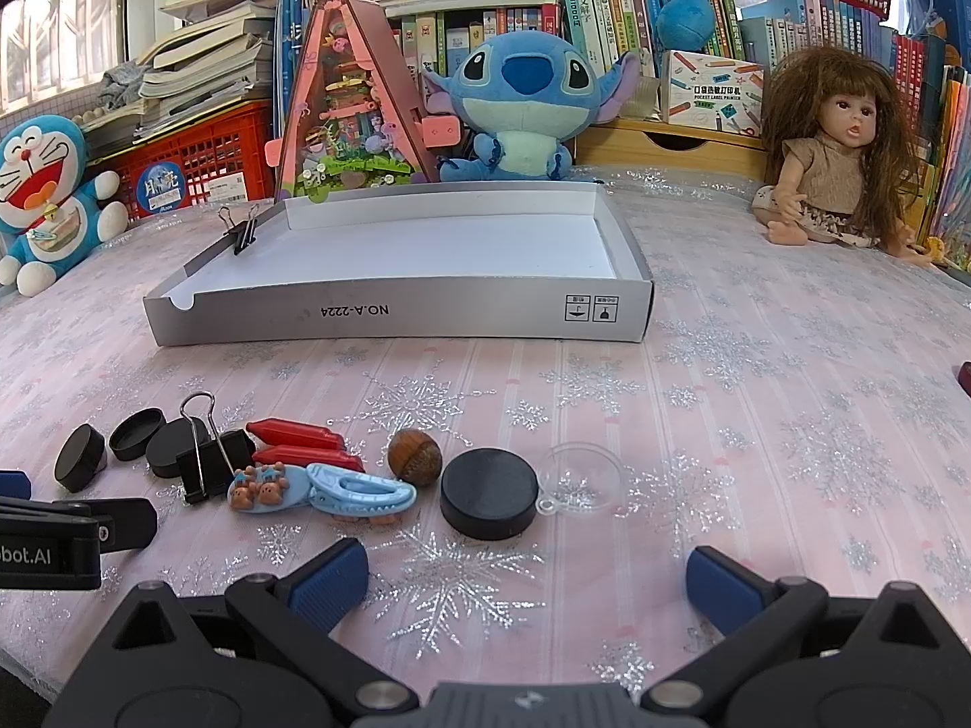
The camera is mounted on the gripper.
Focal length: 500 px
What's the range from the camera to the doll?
40.7 cm

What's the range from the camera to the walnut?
17.2 cm

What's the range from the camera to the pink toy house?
41.7 cm

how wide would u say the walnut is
2.1 cm

